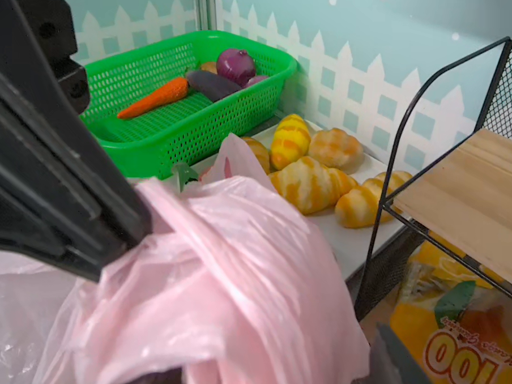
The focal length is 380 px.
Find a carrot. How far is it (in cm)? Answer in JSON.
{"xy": [172, 92], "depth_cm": 72.2}
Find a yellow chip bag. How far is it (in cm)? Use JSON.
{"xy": [500, 366], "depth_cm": 26.9}
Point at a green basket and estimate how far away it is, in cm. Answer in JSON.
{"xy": [183, 129], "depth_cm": 50.7}
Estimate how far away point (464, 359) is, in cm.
27.7
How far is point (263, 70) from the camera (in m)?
0.72
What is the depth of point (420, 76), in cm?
50.7
